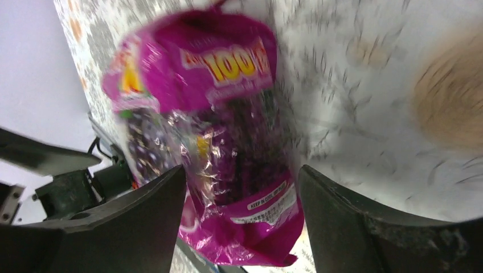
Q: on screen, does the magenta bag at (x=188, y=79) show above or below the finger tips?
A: above
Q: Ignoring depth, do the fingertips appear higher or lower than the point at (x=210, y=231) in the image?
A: higher
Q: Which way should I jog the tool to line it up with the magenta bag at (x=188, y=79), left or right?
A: left
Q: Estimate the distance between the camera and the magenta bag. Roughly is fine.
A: 0.12 metres
